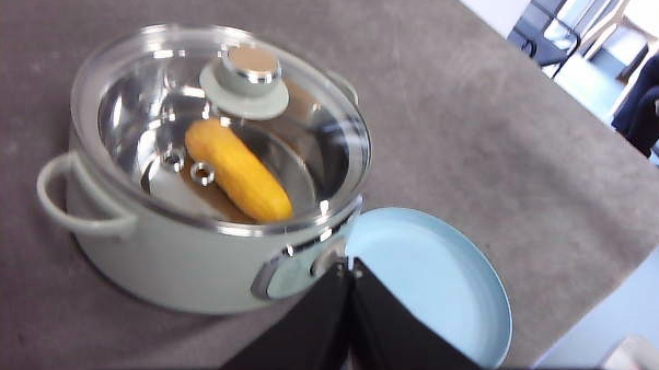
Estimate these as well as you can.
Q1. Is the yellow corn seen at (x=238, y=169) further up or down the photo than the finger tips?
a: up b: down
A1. a: up

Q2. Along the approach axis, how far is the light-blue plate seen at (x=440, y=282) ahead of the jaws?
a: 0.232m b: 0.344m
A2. b: 0.344m

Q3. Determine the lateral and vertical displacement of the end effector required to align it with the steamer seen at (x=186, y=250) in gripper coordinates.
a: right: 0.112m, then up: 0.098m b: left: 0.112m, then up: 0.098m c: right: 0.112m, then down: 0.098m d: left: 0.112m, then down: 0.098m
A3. d: left: 0.112m, then down: 0.098m

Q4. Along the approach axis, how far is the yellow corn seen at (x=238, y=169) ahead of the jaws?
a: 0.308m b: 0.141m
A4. a: 0.308m

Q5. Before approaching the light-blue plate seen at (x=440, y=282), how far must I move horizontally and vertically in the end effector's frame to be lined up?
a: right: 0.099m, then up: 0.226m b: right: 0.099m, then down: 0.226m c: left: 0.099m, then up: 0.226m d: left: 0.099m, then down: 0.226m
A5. b: right: 0.099m, then down: 0.226m

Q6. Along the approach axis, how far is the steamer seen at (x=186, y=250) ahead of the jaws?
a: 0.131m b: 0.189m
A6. b: 0.189m

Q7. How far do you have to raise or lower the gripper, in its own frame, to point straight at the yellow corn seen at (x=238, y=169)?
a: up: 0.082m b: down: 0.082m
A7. b: down: 0.082m

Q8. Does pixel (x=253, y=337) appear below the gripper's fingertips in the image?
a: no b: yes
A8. b: yes

